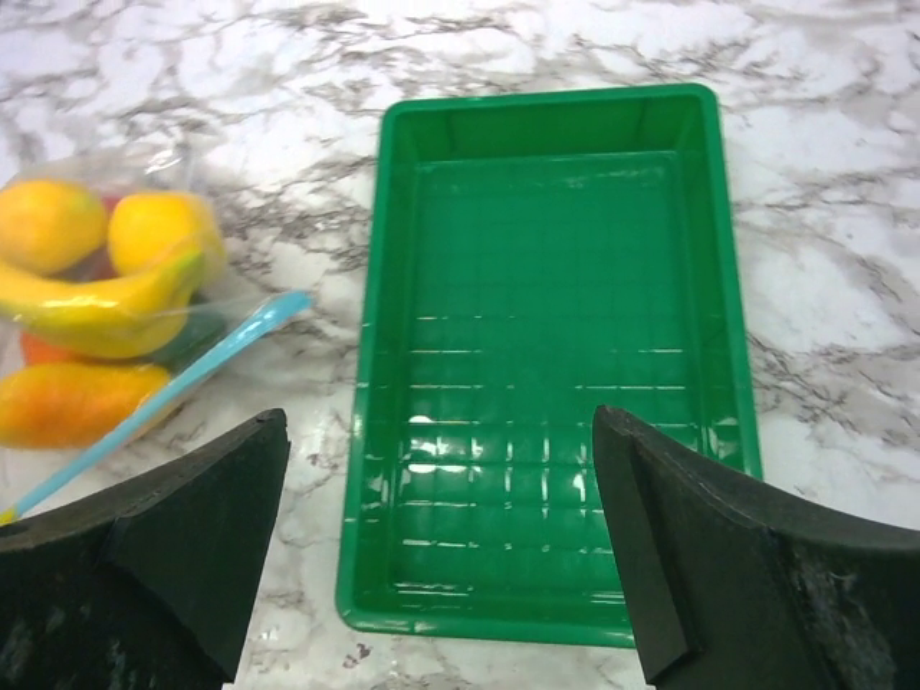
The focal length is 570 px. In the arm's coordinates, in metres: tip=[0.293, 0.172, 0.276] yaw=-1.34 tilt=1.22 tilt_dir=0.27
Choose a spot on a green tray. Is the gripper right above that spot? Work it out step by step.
Green tray: pixel (554, 272)
Where the gripper would land: (510, 504)
Error right in the picture ≈ 0.042 m
Error up in the picture ≈ 0.172 m
Picture right, in the arm's axes = (cos(yaw), sin(yaw)) = (cos(-1.34), sin(-1.34)) = (0.229, -0.973)
Picture up, in the arm's axes = (-sin(yaw), cos(yaw)) = (0.973, 0.229)
Move = error right × picture right + error up × picture up = 0.042 × (0.229, -0.973) + 0.172 × (0.973, 0.229) = (0.177, -0.001) m
Target = tip + move = (0.293, 0.172) + (0.177, -0.001) = (0.470, 0.171) m
Length of the move = √(0.177² + (-0.001)²) = 0.177 m
Lined up (within 0.02 m)? 0.177 ≥ 0.02, so no
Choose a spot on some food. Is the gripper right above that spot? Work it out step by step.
Food: pixel (52, 222)
Where the gripper would land: (510, 504)
Error right in the picture ≈ -0.277 m
Error up in the picture ≈ 0.171 m
Picture right, in the arm's axes = (cos(yaw), sin(yaw)) = (cos(-1.34), sin(-1.34)) = (0.229, -0.973)
Picture up, in the arm's axes = (-sin(yaw), cos(yaw)) = (0.973, 0.229)
Move = error right × picture right + error up × picture up = -0.277 × (0.229, -0.973) + 0.171 × (0.973, 0.229) = (0.103, 0.309) m
Target = tip + move = (0.293, 0.172) + (0.103, 0.309) = (0.396, 0.481) m
Length of the move = √(0.103² + 0.309²) = 0.326 m
Lined up (within 0.02 m)? 0.326 ≥ 0.02, so no
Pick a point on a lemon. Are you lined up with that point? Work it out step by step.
Lemon: pixel (154, 226)
Where the gripper would land: (510, 504)
Error right in the picture ≈ -0.221 m
Error up in the picture ≈ 0.175 m
Picture right, in the arm's axes = (cos(yaw), sin(yaw)) = (cos(-1.34), sin(-1.34)) = (0.229, -0.973)
Picture up, in the arm's axes = (-sin(yaw), cos(yaw)) = (0.973, 0.229)
Move = error right × picture right + error up × picture up = -0.221 × (0.229, -0.973) + 0.175 × (0.973, 0.229) = (0.120, 0.255) m
Target = tip + move = (0.293, 0.172) + (0.120, 0.255) = (0.413, 0.427) m
Length of the move = √(0.120² + 0.255²) = 0.282 m
Lined up (within 0.02 m)? 0.282 ≥ 0.02, so no
